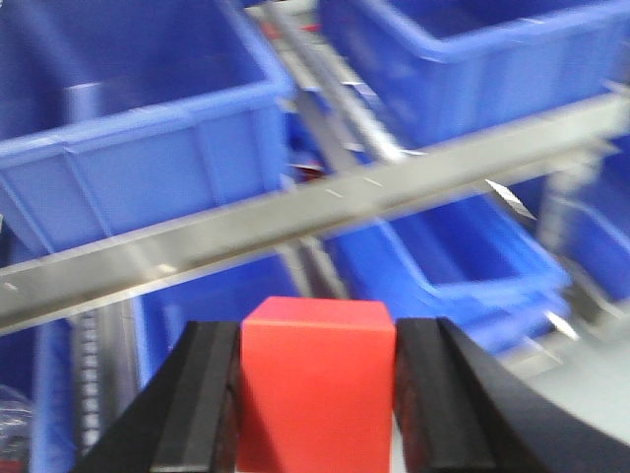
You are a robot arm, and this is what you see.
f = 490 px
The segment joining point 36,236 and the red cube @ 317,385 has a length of 58.1 cm.
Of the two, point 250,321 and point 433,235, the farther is point 433,235.
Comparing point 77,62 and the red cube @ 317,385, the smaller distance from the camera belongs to the red cube @ 317,385.
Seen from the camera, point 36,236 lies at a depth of 58.9 cm.
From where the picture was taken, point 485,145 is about 74.5 cm away.
